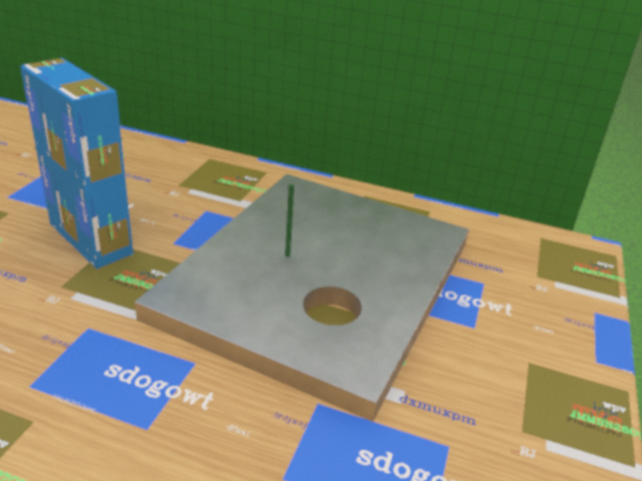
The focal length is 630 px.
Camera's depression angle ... 35°
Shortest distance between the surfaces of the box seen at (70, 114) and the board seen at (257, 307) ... 0.050 m
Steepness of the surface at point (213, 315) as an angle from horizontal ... 0°
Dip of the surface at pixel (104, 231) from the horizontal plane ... 90°
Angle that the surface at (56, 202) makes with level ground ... 90°
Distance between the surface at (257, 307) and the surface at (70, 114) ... 0.173 m
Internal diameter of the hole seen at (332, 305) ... 0.040 m
